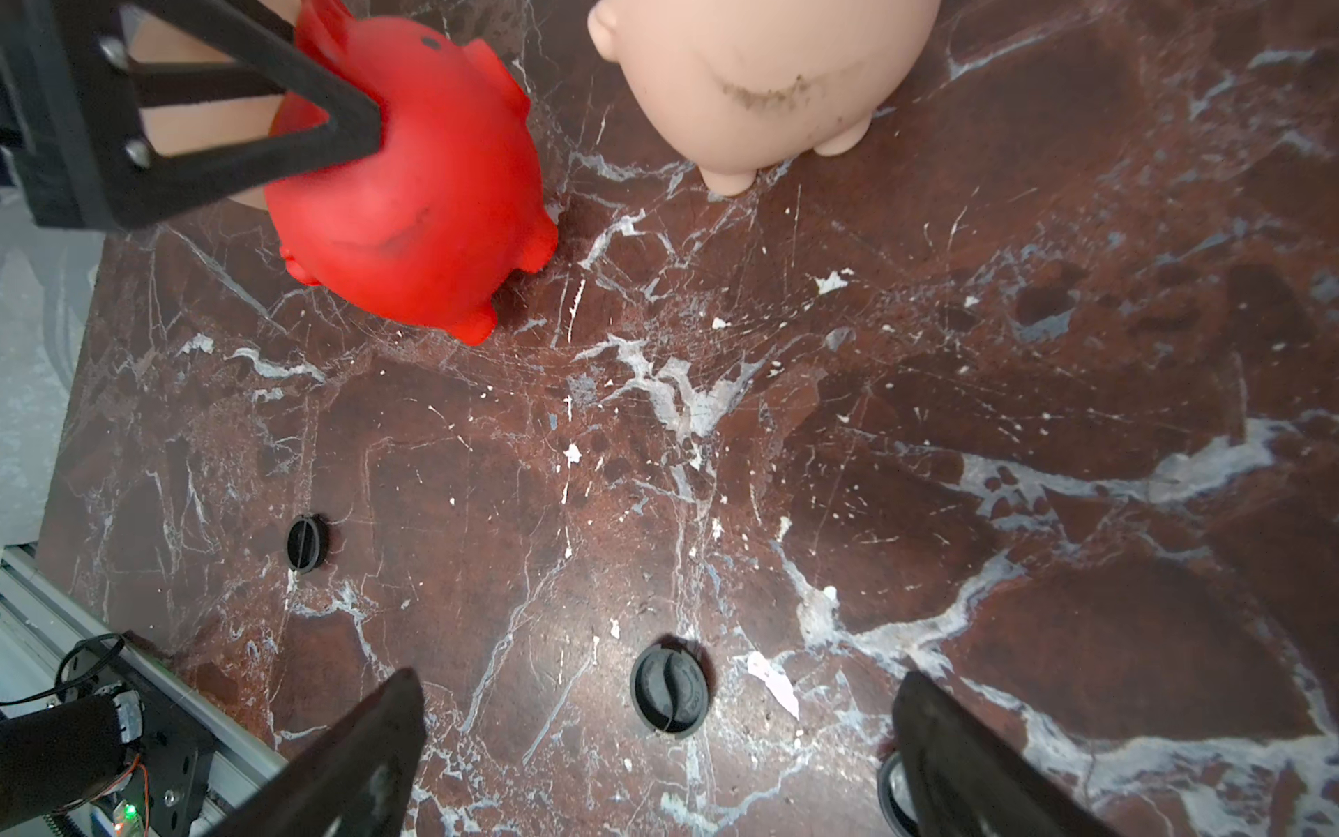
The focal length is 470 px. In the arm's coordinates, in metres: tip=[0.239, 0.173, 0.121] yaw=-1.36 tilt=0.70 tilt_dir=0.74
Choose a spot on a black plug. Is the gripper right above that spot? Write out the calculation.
Black plug: at (670, 692)
Spot straight below the gripper: (764, 585)
Gap right in the picture ≈ -0.042 m
Gap up in the picture ≈ -0.046 m
Picture right, in the arm's axes = (cos(yaw), sin(yaw)) = (cos(-1.36), sin(-1.36)) = (0.209, -0.978)
Picture up, in the arm's axes = (-sin(yaw), cos(yaw)) = (0.978, 0.209)
Move = gap right · picture right + gap up · picture up = -0.042 · (0.209, -0.978) + (-0.046) · (0.978, 0.209) = (-0.054, 0.031) m
Goal = tip + move = (0.239, 0.173) + (-0.054, 0.031) = (0.185, 0.204) m
Length of the move = √((-0.054)² + 0.031²) = 0.062 m
Lined up (within 0.02 m)? 0.062 ≥ 0.02, so no
